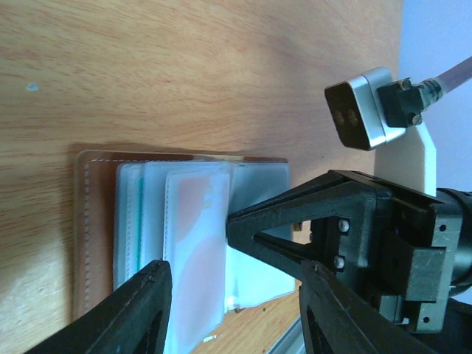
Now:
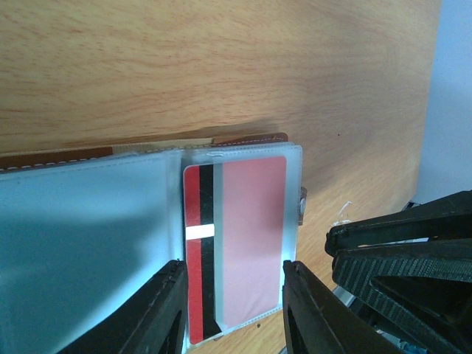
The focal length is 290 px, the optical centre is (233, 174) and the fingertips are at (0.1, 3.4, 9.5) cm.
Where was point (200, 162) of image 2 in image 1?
[235, 171]
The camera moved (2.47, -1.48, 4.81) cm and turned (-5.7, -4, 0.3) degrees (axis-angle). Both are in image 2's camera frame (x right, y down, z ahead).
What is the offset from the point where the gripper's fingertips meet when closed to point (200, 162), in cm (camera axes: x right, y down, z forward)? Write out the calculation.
In image 1: (235, 171)
Lens distortion: small
Corrected for the turn = (235, 171) rotated by (5.7, 4, -0.3) degrees = (255, 142)
Shift in x = 255 - 200 = 55 px
Pixels from centre = 255 - 233 = 22 px
Depth = (focal length × move right - pixels from centre × move ahead) / shift = (290 × 2.47 - 22 × 4.81) / 55 = (716.3 - 105.82) / 55 = 610.48 / 55 = 11.1 cm
Right of the camera = (x - centre x) × depth / focal length = (200 - 233) × 11.1 / 290 = -1.3 cm
Down from the camera = (y - centre y) × depth / focal length = (162 - 174) × 11.1 / 290 = -0.5 cm
Offset = (right, down, depth) - fingertips = (-1.3, -0.5, 11.1) - (0.1, 3.4, 9.5) = (-1.4, -3.9, 1.6) cm
Between the fingers? no
